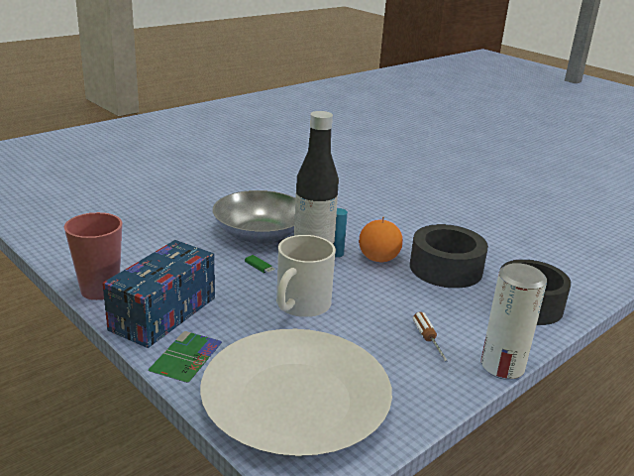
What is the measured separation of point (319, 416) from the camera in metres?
0.753

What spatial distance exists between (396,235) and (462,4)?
1.780 meters

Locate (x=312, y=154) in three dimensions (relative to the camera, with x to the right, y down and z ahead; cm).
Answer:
(-0.6, -11.5, 96.0)

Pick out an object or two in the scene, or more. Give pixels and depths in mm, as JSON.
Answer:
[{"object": "cup", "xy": [95, 250], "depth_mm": 888}, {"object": "bottle", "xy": [317, 182], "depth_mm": 963}, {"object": "card", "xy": [185, 356], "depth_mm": 836}, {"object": "plate", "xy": [296, 392], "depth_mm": 785}]

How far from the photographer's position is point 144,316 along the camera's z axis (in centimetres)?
82.5

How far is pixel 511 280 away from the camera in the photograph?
0.776m

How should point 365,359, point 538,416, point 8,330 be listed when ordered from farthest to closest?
point 8,330, point 538,416, point 365,359

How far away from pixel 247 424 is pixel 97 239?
0.319 m

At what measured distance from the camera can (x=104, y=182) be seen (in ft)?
4.156

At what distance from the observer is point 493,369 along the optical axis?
82.8cm

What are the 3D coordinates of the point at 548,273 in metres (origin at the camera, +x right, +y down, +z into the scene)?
(0.326, 0.050, 0.985)

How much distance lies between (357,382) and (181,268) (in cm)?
26.3

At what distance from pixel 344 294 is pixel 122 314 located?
1.003 ft

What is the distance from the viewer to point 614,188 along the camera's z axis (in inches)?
54.21

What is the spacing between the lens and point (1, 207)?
3.794 ft

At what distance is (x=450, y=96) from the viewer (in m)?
1.889

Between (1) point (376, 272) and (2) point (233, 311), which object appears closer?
(2) point (233, 311)

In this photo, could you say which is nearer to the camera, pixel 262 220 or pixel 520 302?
pixel 520 302
